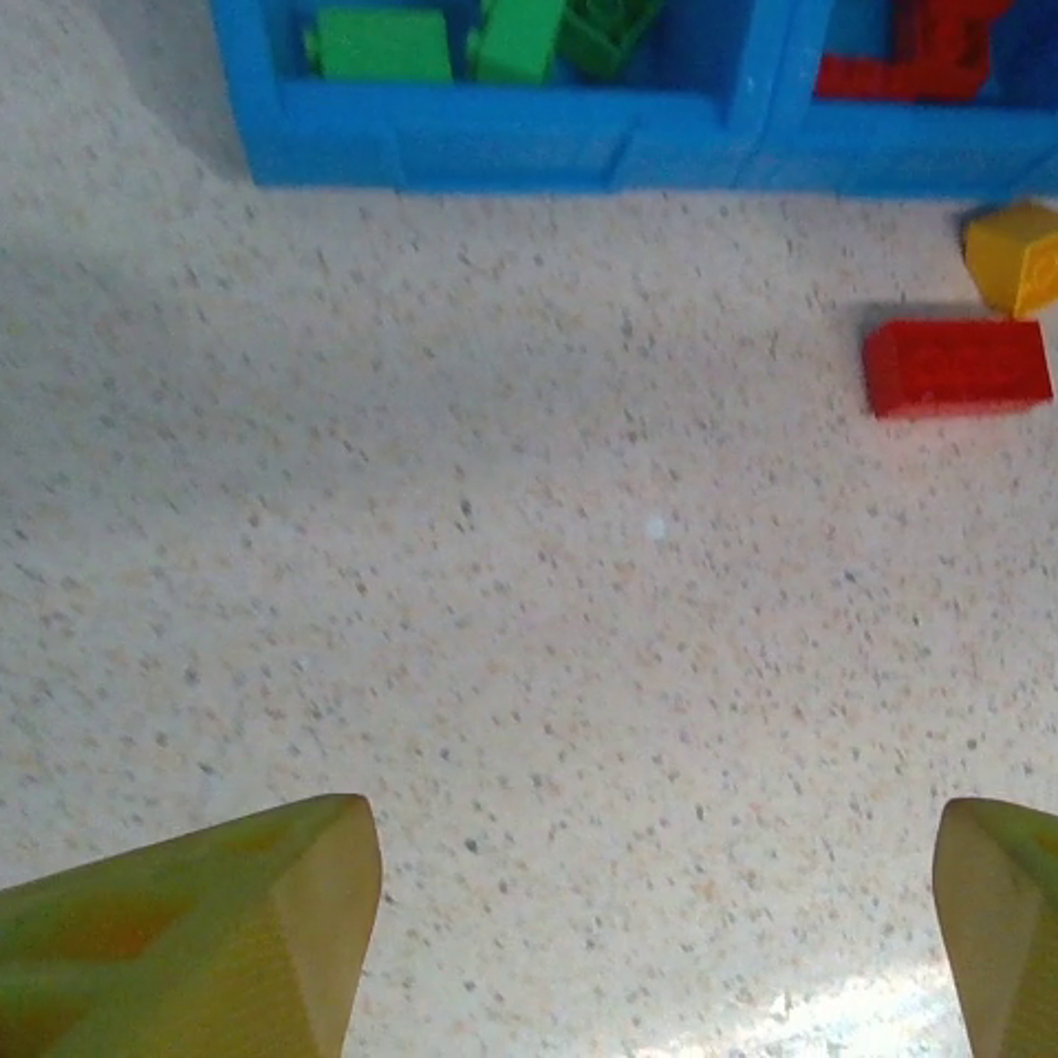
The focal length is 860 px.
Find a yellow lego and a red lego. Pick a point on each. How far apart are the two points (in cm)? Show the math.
Yellow lego: at (1026, 254), depth ≈ 31.5 cm
Red lego: at (955, 366), depth ≈ 30.7 cm
Difference in the image plane ≈ 5.3 cm
Depth difference = 31.5 - 30.7 = 0.8 cm
Distance = √(difference in the image plane² + depth difference²) = √(5.3² + 0.8²) = 5.4 cm
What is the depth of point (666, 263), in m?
0.31
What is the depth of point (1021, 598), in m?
0.32
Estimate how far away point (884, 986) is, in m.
0.28
